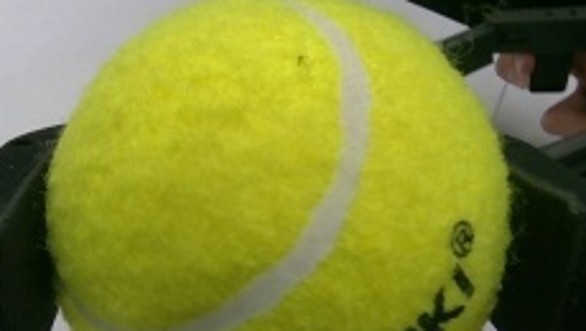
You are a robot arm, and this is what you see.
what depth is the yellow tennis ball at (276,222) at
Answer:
around 5.1 cm
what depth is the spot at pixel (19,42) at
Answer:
around 32.6 cm
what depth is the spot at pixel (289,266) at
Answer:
around 5.1 cm
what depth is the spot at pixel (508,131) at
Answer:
around 38.8 cm
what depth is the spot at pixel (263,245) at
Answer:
around 5.1 cm
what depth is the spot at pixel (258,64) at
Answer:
around 5.5 cm
